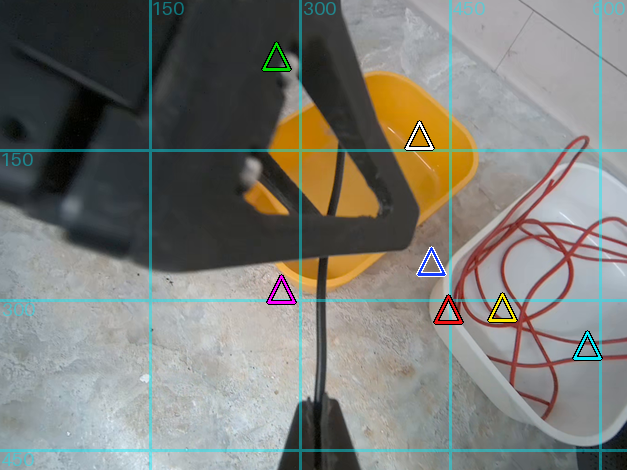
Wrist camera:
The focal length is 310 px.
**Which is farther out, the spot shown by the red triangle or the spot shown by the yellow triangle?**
spot shown by the yellow triangle

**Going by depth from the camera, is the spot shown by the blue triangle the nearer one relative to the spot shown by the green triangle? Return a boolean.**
false

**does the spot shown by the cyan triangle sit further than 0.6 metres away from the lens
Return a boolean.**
false

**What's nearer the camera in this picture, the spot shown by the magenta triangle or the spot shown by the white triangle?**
spot shown by the magenta triangle

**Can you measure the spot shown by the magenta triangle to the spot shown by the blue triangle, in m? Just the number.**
0.166

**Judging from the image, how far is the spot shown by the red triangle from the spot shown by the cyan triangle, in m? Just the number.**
0.162

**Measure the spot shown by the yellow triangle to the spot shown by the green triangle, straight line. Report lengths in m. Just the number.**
0.344

